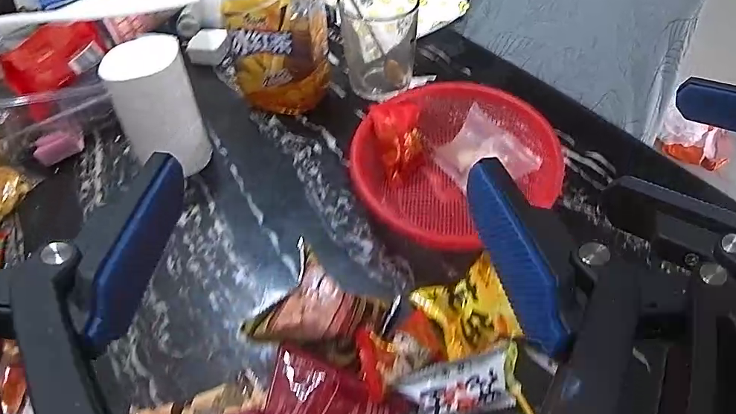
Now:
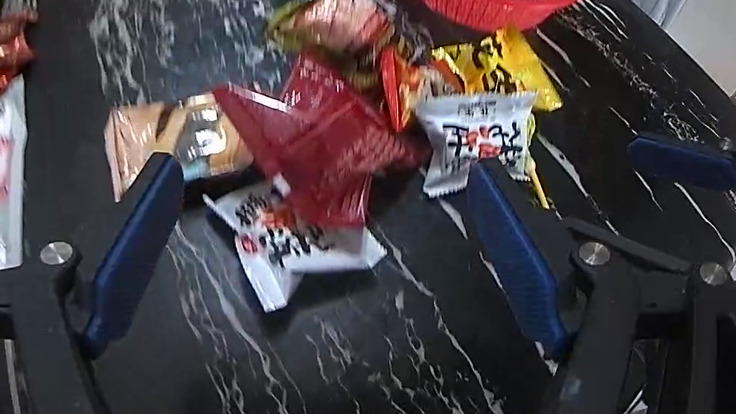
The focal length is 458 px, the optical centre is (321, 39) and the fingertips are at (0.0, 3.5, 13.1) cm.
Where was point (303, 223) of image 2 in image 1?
out of view
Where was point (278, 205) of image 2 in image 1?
out of view
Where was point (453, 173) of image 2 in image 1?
out of view
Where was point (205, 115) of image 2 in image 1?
[210, 408]
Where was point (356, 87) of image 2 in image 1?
[338, 364]
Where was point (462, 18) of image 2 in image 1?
[438, 248]
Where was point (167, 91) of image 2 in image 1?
[172, 377]
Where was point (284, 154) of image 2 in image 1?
out of view
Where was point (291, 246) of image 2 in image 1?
out of view
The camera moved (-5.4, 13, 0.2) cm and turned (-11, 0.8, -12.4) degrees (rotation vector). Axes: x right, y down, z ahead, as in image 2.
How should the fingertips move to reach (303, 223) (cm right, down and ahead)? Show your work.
Same point in image 1: out of view, so can't triangulate
Depth by eye: about 20.9 cm
Right of the camera: about -0.9 cm
Down from the camera: about 8.9 cm
From the fingertips = (right, down, depth) - fingertips = (-0.9, 8.9, 20.9) - (0.0, 3.5, 13.1) = (-0.9, 5.4, 7.8) cm
If I closed now, would that point be between the fingertips? no
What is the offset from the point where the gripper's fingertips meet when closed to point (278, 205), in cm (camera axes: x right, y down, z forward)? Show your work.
Same point in image 1: out of view, so can't triangulate
Depth by eye: about 21.6 cm
Right of the camera: about -2.1 cm
Down from the camera: about 8.2 cm
From the fingertips = (right, down, depth) - fingertips = (-2.1, 8.2, 21.6) - (0.0, 3.5, 13.1) = (-2.1, 4.7, 8.5) cm
If I closed now, would that point be between the fingertips? no
